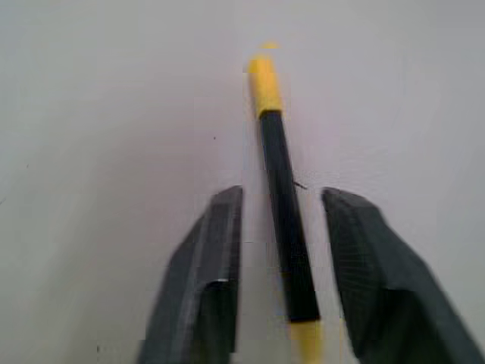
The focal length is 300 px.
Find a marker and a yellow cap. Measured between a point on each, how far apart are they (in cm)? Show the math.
Marker: at (283, 227), depth ~ 10.5 cm
Yellow cap: at (263, 83), depth ~ 13.7 cm
Offset in the image plane ~ 6.1 cm
Depth offset = 13.7 - 10.5 = 3.2 cm
Straight-line distance = sqrt(offset in the image plane**2 + depth offset**2) = sqrt(6.1**2 + 3.2**2) = 6.9 cm
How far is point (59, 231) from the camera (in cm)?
11.1
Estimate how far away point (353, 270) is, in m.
0.072
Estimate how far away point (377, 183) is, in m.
0.130
